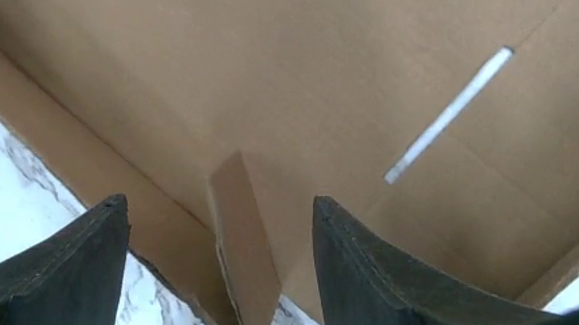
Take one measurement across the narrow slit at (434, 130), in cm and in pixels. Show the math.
Real size ≈ 6.0 cm
Endpoints: (388, 182), (508, 49)
Size in pixels = √((508 - 388)² + (182 - 49)²) = 179 px
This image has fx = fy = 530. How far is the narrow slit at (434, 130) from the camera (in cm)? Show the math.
Distance = focal length · real size / size in pixels = 530 · 6.0 / 179 = 17.8 cm
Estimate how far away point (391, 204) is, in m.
0.190
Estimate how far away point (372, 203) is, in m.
0.192
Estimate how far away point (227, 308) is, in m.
0.163
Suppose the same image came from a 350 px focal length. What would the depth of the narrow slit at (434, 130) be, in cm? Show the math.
Distance = focal length · real size / size in pixels = 350 · 6.0 / 179 = 11.7 cm
